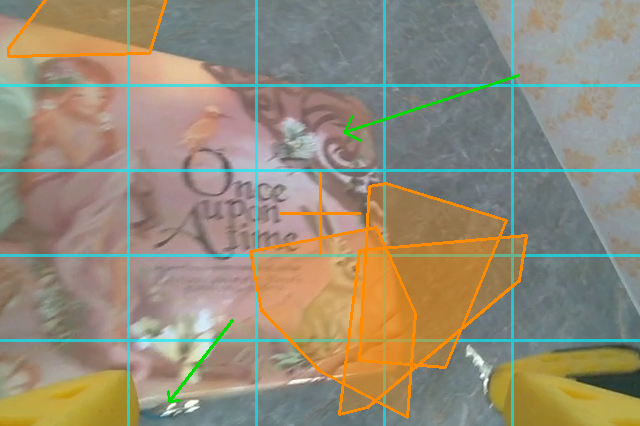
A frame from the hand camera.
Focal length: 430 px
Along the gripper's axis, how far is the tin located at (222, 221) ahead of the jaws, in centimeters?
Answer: ~12.9 cm
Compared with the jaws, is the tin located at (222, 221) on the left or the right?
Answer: left
